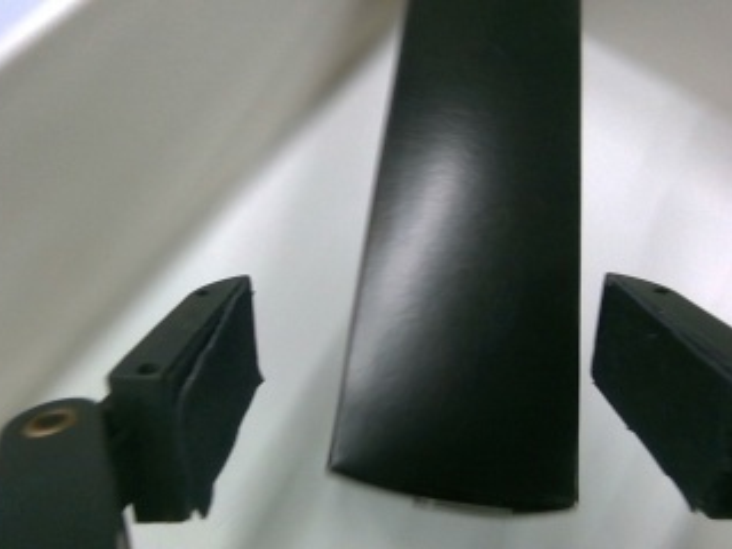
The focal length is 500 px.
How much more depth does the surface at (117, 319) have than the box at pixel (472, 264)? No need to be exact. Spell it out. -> six centimetres
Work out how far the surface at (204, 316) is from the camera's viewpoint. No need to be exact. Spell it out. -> eight centimetres
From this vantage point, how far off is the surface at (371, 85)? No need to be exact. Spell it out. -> nineteen centimetres
